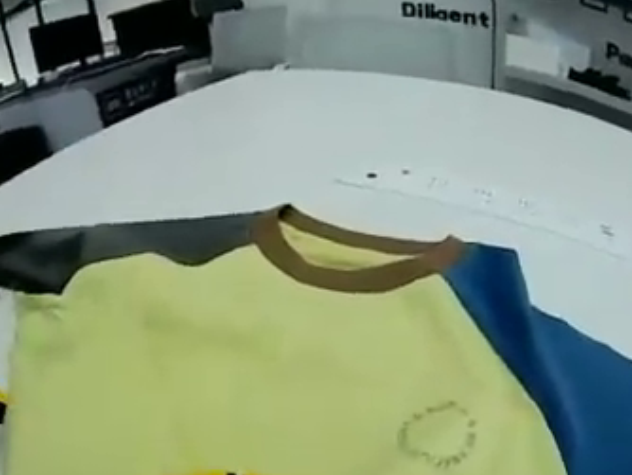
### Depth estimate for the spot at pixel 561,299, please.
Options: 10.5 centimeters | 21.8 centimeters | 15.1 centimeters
21.8 centimeters

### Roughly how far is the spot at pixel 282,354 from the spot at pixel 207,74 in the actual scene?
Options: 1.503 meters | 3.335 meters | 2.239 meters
2.239 meters

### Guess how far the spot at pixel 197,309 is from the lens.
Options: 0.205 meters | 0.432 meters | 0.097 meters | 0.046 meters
0.205 meters

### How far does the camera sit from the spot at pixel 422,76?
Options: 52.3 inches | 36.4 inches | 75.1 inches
36.4 inches

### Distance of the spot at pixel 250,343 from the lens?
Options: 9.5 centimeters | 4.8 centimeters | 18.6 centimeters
18.6 centimeters

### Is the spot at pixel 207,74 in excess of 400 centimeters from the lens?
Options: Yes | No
No

